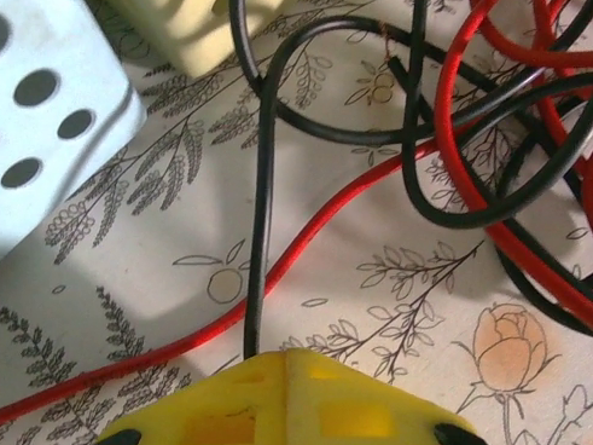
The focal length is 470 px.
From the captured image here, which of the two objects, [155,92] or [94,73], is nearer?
[94,73]

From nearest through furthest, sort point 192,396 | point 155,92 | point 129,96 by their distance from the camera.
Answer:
point 192,396, point 129,96, point 155,92

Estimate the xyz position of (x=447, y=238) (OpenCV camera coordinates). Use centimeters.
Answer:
(3.6, 0.4, 11.3)

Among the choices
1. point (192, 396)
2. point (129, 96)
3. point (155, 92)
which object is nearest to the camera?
point (192, 396)

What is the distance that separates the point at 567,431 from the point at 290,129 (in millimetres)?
91

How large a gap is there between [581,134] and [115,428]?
8.5cm

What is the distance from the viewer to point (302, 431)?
6.4cm

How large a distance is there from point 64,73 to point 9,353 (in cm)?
6.9

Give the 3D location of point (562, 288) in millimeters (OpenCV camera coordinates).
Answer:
(52, 13, 94)

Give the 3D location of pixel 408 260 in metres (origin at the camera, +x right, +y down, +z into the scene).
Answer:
(0.026, 0.009, 0.112)

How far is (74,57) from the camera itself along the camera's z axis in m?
0.082

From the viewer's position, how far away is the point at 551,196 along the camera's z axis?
0.115 metres

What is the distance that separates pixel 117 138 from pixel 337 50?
6.3cm

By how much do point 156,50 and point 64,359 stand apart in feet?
0.276

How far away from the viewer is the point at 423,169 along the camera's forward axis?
0.117 m

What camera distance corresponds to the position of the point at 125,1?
0.333 ft

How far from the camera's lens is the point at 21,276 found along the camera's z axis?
0.372 ft

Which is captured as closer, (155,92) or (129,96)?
(129,96)

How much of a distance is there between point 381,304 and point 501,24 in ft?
0.272

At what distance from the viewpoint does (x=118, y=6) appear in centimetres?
11.7

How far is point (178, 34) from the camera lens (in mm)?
102

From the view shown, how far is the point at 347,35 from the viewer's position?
0.419 feet
